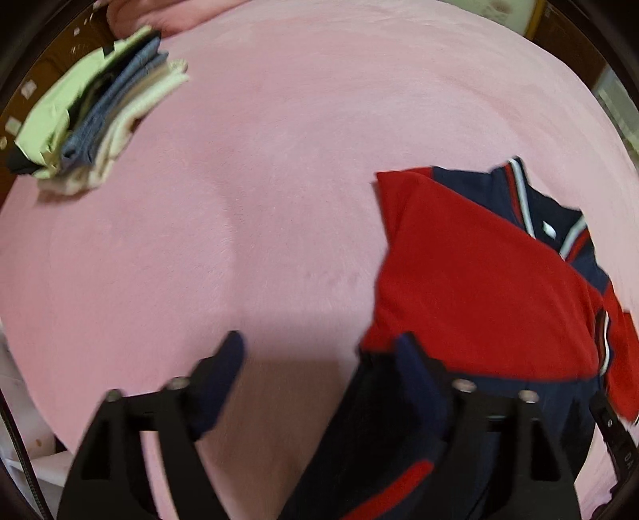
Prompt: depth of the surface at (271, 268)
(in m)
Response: 0.159 meters

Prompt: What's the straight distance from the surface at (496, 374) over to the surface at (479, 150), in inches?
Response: 7.5 inches

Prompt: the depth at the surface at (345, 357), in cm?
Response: 14.1 centimeters

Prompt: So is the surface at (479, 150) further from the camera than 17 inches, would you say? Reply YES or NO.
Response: NO

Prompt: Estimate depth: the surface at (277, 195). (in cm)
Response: 17.3 centimeters

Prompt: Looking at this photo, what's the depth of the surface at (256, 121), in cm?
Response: 19.9 centimeters

